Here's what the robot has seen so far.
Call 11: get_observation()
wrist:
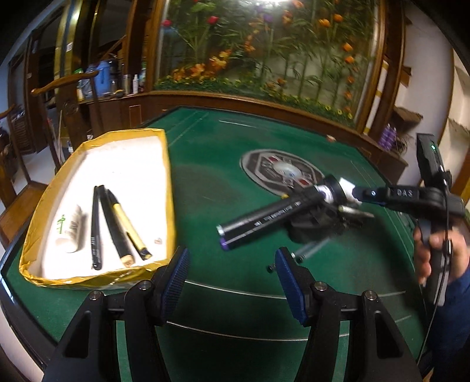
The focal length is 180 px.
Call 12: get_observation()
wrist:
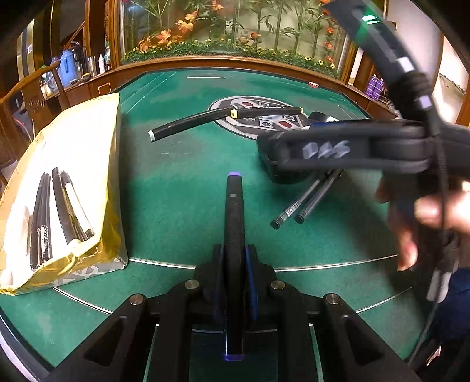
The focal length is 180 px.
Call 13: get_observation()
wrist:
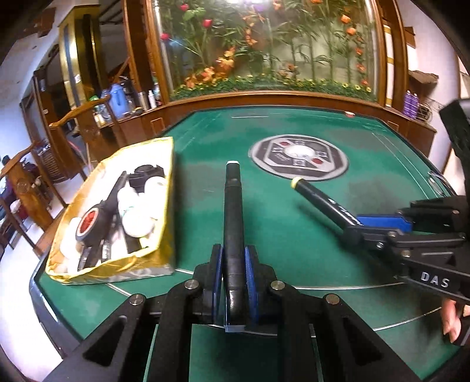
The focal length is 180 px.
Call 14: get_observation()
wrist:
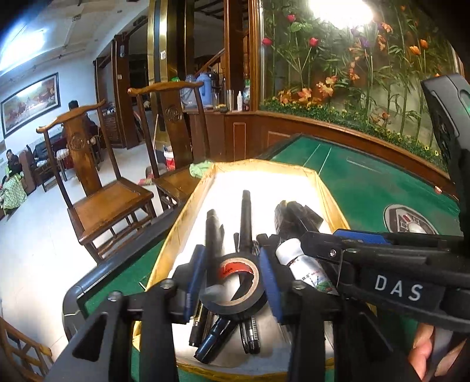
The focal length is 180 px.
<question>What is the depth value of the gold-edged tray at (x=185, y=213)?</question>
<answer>20.4 cm</answer>
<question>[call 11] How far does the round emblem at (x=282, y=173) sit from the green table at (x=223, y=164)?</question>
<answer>11.5 cm</answer>
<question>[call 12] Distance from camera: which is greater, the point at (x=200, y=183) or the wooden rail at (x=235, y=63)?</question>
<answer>the wooden rail at (x=235, y=63)</answer>
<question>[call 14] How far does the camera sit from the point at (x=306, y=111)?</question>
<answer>113.3 cm</answer>
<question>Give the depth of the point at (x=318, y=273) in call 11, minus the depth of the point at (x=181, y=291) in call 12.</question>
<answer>11.2 cm</answer>
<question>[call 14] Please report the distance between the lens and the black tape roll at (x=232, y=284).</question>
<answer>15.7 cm</answer>
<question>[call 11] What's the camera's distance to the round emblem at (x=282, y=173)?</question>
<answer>33.9 cm</answer>
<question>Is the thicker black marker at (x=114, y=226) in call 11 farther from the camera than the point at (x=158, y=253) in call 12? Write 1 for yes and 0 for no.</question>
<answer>1</answer>
